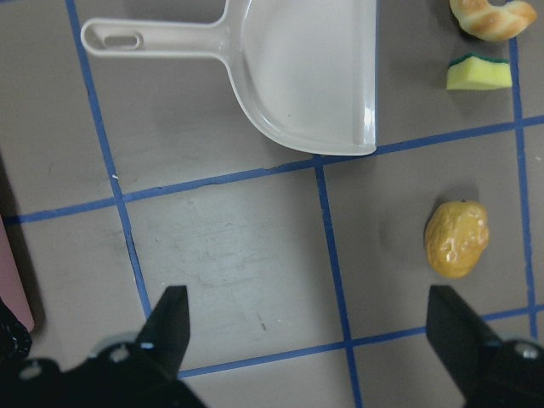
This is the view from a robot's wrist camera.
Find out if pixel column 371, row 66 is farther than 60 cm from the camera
No

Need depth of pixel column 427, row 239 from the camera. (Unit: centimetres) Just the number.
44.7

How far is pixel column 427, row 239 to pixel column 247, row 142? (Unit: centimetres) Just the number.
23.5

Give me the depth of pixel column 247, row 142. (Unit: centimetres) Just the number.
46.6

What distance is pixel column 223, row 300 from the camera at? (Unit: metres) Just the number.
0.480

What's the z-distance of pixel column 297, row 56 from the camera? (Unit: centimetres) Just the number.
43.1

